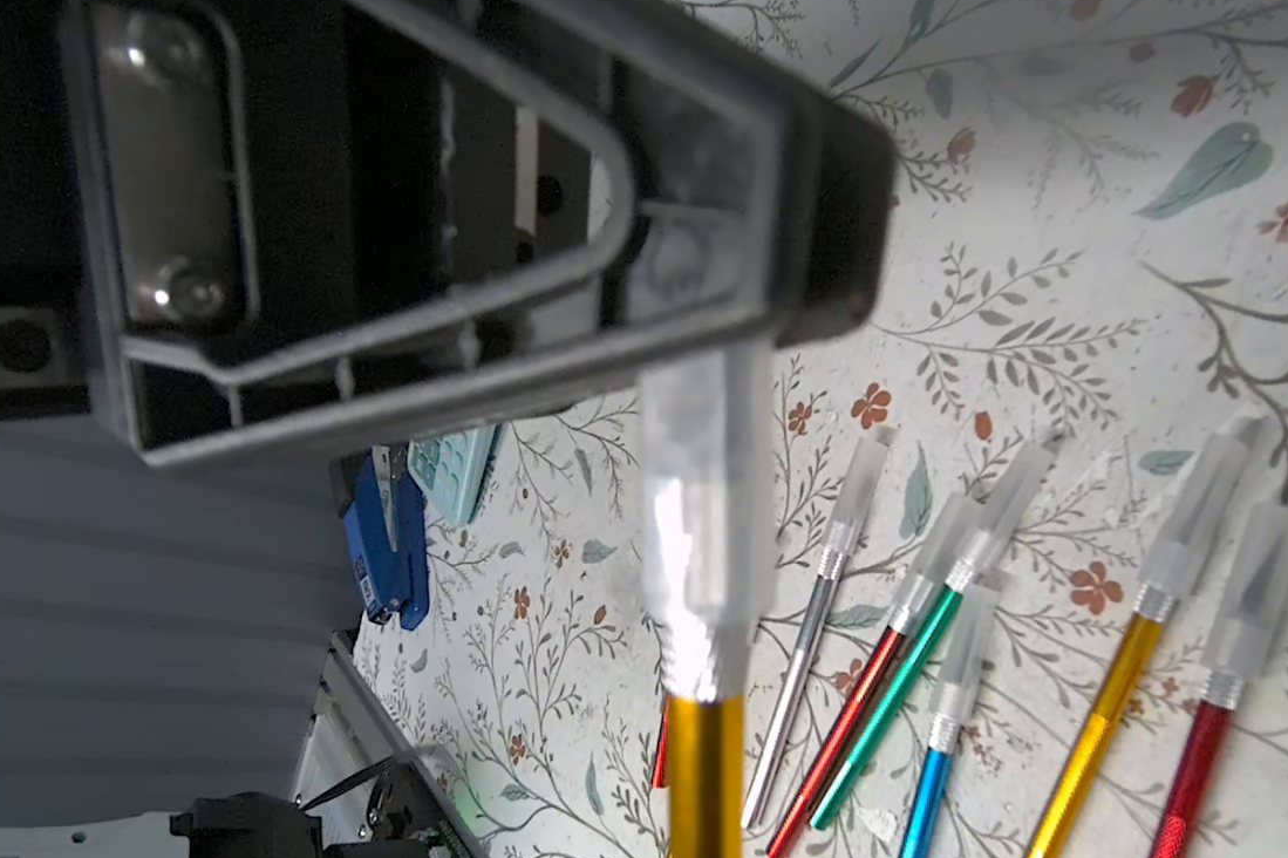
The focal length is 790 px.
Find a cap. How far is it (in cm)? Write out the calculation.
Location: (861, 479)
Edges: (827, 576), (879, 428)
Size in pixels = sqrt((879 - 827)^2 + (576 - 428)^2) = 157 px
True size: about 5.4 cm
Distance from the camera = focal length * true size / size in pixels = 790 * 5.4 / 157 = 27.2 cm
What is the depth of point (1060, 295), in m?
0.25
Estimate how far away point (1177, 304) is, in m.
0.22
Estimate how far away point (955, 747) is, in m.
0.24
